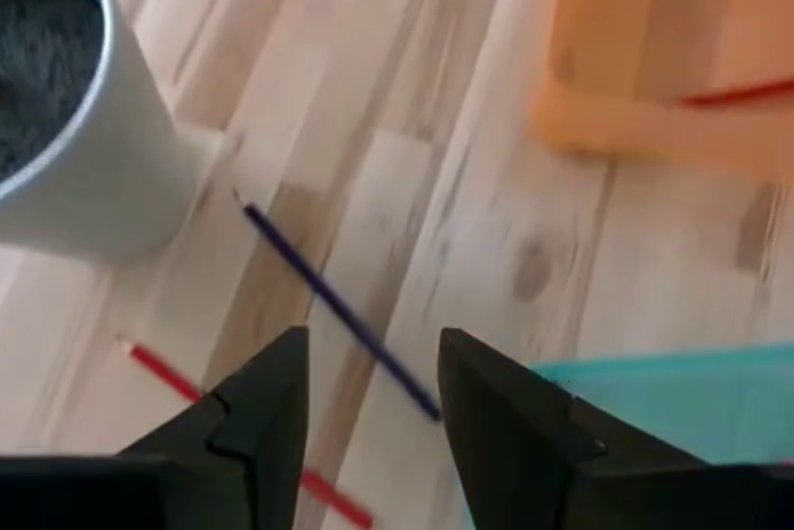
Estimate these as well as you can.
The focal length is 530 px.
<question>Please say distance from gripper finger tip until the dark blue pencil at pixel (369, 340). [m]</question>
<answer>I estimate 0.182m.</answer>
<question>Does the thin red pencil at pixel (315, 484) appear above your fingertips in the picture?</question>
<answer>No.</answer>
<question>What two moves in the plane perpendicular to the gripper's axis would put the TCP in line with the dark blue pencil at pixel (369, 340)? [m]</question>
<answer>The gripper should go 0.008m right and 0.084m down.</answer>
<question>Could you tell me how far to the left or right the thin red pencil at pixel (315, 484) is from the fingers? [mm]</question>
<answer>21mm left, roughly.</answer>
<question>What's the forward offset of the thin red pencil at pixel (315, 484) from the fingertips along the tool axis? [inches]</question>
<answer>About 4.9in along the axis.</answer>
